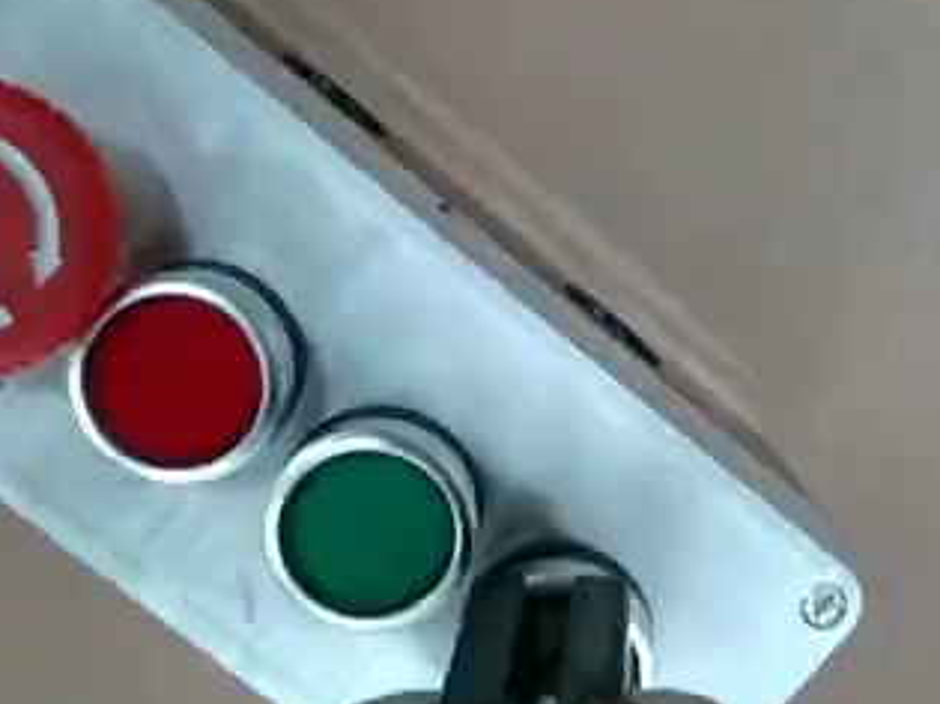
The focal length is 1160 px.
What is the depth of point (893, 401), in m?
0.241
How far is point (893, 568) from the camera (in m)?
0.246
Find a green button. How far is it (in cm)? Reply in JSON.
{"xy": [368, 529], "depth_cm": 15.7}
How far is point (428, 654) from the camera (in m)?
0.169
